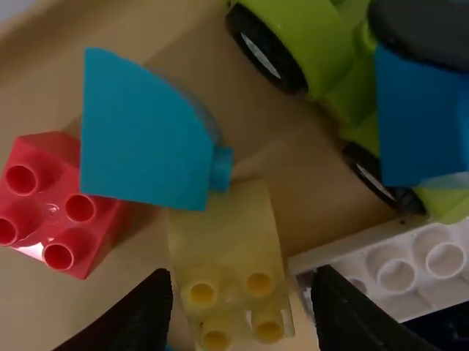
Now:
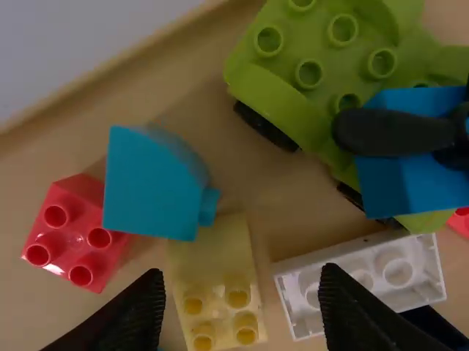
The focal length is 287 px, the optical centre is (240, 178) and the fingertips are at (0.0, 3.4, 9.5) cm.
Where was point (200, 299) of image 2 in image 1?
[210, 286]
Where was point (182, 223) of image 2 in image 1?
[188, 187]
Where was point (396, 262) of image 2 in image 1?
[441, 246]
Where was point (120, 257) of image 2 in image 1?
[109, 234]
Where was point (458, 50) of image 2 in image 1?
out of view
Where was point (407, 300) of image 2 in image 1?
[456, 293]
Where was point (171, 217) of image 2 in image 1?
[171, 178]
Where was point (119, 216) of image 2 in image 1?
[102, 177]
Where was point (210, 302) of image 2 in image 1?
[224, 289]
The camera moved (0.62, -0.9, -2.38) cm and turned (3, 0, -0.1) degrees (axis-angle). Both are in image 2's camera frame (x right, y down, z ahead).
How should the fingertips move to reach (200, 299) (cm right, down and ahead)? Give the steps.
In image 1: (210, 286)
Lens distortion: small
Corrected for the turn = (210, 286) rotated by (-3, 0, 0.1) degrees = (209, 303)
Shift in x = 209 − 200 = 9 px, too small to triangulate
Depth ≈ 10.9 cm
Right of the camera = (x − centre x) × depth ÷ focal length = (200 − 240) × 10.9 ÷ 287 = -1.5 cm
Down from the camera = (y − centre y) × depth ÷ focal length = (299 − 178) × 10.9 ÷ 287 = 4.6 cm
From the fingertips = (right, down, depth) − fingertips = (-1.5, 4.6, 10.9) − (0.0, 3.4, 9.5) = (-1.5, 1.2, 1.4) cm
Between the fingers? maybe
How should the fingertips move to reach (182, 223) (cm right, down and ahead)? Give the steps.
In image 1: (188, 187)
Lens distortion: small
Corrected for the turn = (188, 187) rotated by (-3, 0, 0.1) degrees = (188, 202)
Shift in y = 202 − 223 = -21 px
Pixels from centre = 202 − 178 = 24 px
Depth = (focal length × move down − pixels from centre × move ahead) ÷ shift = (287 × (-0.9) − 24 × (-2.38)) ÷ (-21) = (-258.3 − (-57.12)) ÷ (-21) = -201.18 ÷ (-21) = 9.6 cm
Right of the camera = (x − centre x) × depth ÷ focal length = (182 − 240) × 9.6 ÷ 287 = -1.9 cm
Down from the camera = (y − centre y) × depth ÷ focal length = (223 − 178) × 9.6 ÷ 287 = 1.5 cm
From the fingertips = (right, down, depth) − fingertips = (-1.9, 1.5, 9.6) − (0.0, 3.4, 9.5) = (-1.9, -1.9, 0.1) cm
Between the fingers? maybe
